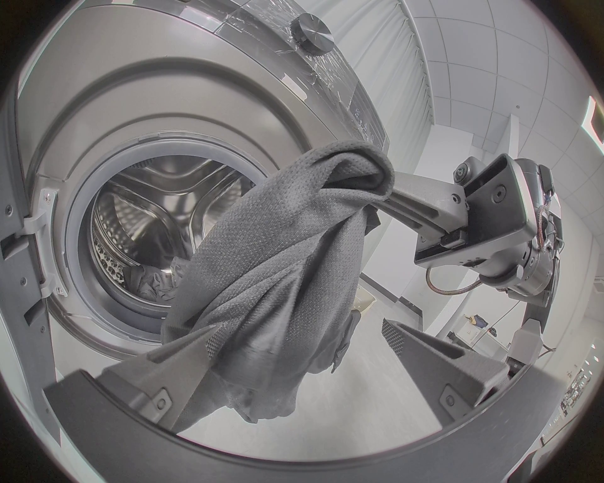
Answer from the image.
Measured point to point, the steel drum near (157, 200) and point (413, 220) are 506 mm apart.
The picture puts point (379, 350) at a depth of 942 mm.
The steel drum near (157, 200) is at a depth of 323 mm.
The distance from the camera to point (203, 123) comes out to 126 mm.
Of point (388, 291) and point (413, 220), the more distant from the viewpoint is point (388, 291).
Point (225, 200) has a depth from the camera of 450 mm.
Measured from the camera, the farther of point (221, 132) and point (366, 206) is point (221, 132).
